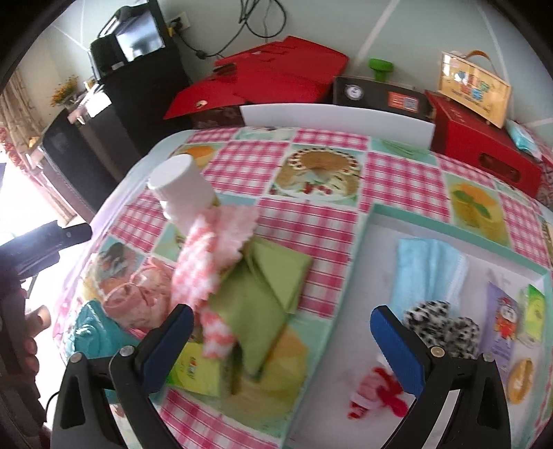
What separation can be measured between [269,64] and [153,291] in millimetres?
440

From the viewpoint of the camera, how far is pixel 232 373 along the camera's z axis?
6.16 inches

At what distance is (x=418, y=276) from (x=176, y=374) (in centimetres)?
22.2

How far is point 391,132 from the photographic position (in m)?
0.312

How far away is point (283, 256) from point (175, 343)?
12.0cm

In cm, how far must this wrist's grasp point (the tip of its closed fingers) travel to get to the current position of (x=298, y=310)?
5.7

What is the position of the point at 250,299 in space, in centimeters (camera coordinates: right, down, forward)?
(-2.3, 4.4, 16.4)

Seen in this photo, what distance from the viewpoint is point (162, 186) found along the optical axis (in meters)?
0.155

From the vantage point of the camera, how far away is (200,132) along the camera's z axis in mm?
409

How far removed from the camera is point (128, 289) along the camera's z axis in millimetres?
151

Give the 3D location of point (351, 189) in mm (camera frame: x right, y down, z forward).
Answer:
(88, -67, 245)

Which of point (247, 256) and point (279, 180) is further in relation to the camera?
point (279, 180)

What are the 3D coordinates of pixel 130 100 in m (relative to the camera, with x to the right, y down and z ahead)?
(-0.447, -0.427, 0.402)

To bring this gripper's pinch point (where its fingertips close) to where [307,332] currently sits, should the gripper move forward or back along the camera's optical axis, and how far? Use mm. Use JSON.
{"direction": "forward", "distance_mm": 38}

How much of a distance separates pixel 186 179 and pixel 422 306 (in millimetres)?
205

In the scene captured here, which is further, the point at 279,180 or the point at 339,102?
the point at 339,102

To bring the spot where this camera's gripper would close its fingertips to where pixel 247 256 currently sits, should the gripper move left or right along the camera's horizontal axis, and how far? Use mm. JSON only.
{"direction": "left", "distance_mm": 28}

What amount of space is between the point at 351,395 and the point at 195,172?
0.230m

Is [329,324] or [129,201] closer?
[329,324]

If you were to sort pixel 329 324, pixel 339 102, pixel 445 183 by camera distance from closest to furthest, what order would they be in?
1. pixel 329 324
2. pixel 445 183
3. pixel 339 102

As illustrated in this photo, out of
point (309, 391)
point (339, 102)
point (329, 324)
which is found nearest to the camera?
point (309, 391)

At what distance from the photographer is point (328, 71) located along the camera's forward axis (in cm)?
32.5

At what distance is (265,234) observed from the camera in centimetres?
23.2

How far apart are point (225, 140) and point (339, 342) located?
37.8cm

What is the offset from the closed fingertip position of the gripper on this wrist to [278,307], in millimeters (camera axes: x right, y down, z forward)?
(-3, 16, 41)

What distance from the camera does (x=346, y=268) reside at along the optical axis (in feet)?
0.633

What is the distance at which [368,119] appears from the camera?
0.313m
